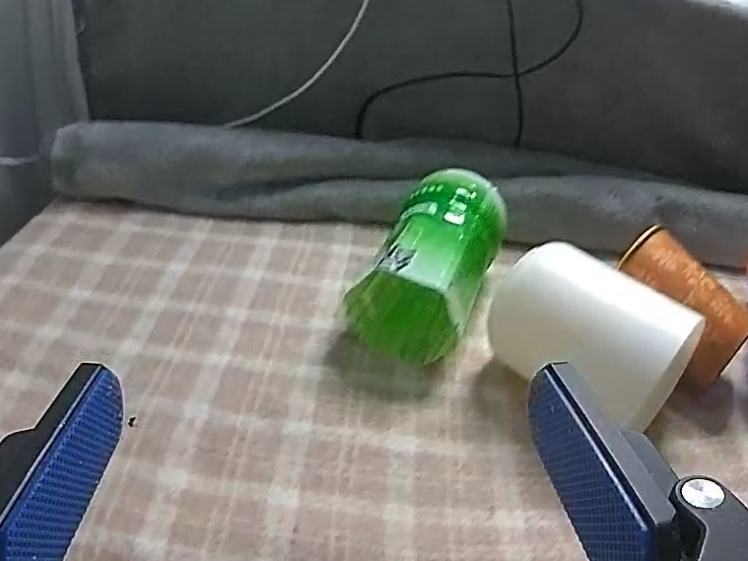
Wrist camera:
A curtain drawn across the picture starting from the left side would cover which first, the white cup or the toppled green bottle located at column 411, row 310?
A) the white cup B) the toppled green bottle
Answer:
B)
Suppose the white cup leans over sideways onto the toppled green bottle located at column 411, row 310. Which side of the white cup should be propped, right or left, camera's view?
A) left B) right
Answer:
A)
